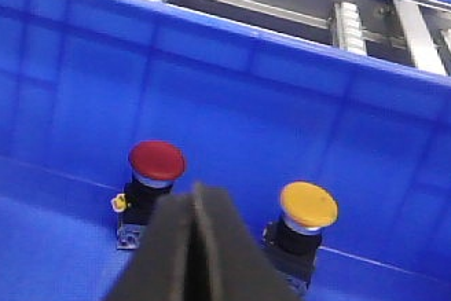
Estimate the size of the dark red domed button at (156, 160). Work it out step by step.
True size: about 3.7 cm
Edge pixels: (129, 160), (184, 160)
Size in the image = 184 - 129 = 55 px
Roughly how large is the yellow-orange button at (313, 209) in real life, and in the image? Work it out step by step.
True size: about 3.7 cm
Edge pixels: (288, 184), (329, 225)
Size in the image = sqrt((329 - 288)^2 + (225 - 184)^2) = 58 px
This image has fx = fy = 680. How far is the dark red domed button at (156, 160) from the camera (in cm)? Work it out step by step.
Depth = focal length * true size / size in the image = 680 * 3.7 / 55 = 45.7 cm
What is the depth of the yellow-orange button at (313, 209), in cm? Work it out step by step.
Depth = focal length * true size / size in the image = 680 * 3.7 / 58 = 43.4 cm
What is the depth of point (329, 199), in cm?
44.3
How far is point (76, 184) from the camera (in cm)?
52.4
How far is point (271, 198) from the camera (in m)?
0.507
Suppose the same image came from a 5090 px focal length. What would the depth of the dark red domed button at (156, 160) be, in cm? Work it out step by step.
Depth = focal length * true size / size in the image = 5090 * 3.7 / 55 = 342.4 cm
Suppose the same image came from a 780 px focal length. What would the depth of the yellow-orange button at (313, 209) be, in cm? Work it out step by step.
Depth = focal length * true size / size in the image = 780 * 3.7 / 58 = 49.8 cm
